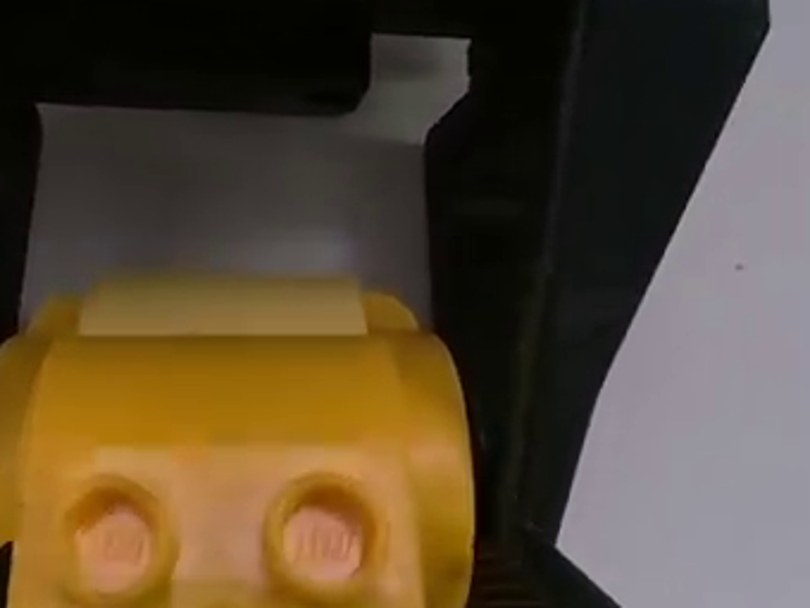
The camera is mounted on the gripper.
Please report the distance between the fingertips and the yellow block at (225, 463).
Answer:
21 millimeters.
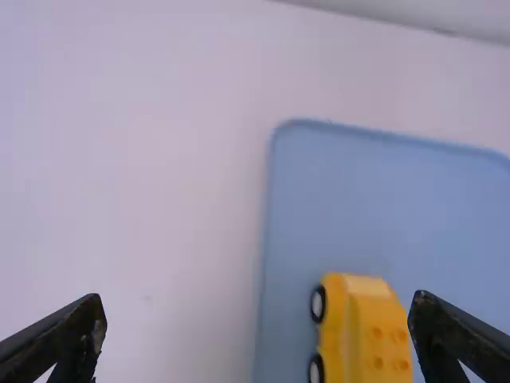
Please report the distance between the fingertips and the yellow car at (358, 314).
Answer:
125 millimeters.
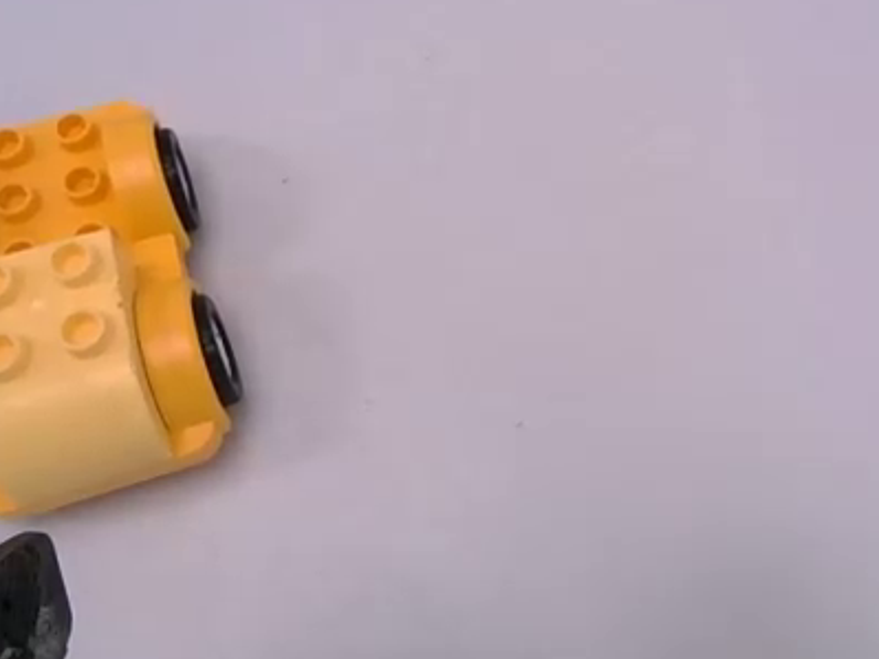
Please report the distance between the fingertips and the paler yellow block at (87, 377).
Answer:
108 millimeters.
